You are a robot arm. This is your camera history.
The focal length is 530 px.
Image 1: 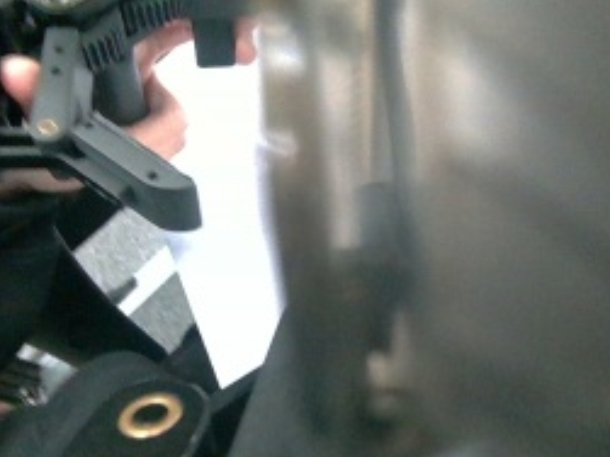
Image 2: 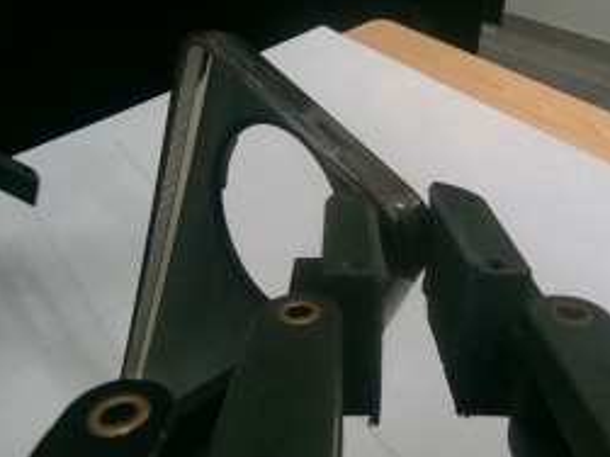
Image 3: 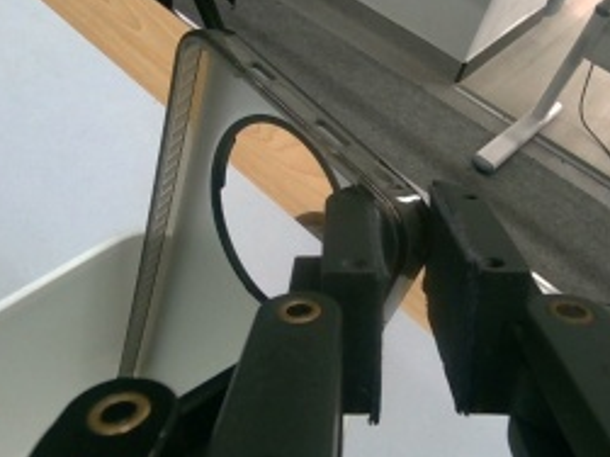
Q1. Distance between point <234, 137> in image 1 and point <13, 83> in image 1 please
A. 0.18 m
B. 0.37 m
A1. A. 0.18 m

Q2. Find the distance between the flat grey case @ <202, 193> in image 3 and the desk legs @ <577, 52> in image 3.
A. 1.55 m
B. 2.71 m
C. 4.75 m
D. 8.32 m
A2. A. 1.55 m

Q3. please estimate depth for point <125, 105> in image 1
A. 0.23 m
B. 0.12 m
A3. A. 0.23 m

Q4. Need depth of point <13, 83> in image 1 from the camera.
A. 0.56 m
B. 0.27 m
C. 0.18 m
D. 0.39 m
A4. C. 0.18 m

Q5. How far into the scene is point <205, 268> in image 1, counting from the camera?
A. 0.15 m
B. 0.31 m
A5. B. 0.31 m

